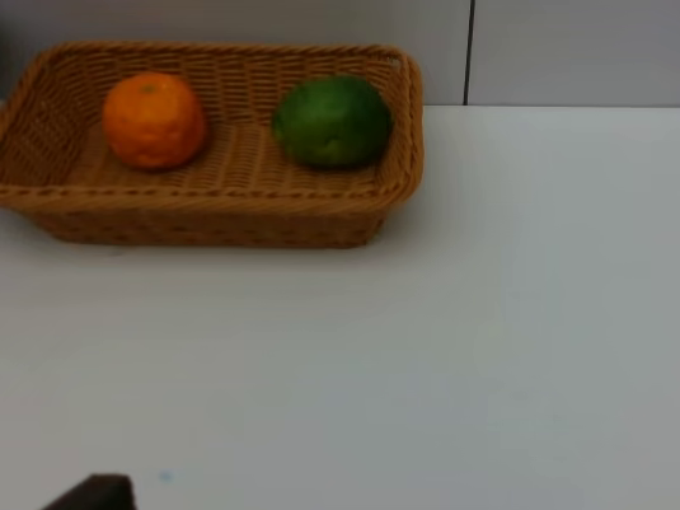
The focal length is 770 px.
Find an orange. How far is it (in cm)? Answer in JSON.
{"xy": [154, 121], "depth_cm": 55.6}
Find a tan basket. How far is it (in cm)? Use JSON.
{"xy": [238, 196], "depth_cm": 48.5}
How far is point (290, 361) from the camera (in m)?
0.48
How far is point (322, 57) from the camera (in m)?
0.62
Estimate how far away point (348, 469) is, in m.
0.43
